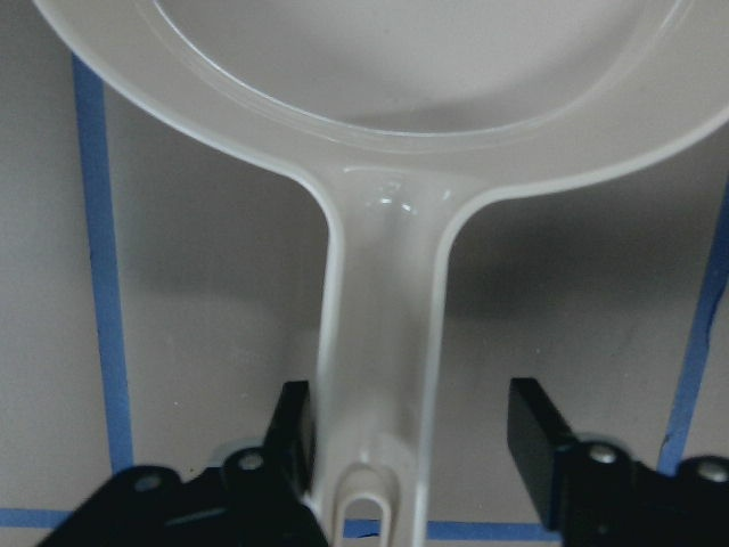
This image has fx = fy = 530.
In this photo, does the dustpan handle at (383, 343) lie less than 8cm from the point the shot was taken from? no
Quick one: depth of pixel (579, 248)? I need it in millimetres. Depth: 206mm.
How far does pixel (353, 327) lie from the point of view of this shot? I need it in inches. I'd estimate 6.5in.
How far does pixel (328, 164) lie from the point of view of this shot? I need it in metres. 0.161m.
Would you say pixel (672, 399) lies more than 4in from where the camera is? yes
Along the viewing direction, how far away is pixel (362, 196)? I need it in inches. Pixel (362, 196) sits about 6.4in away.
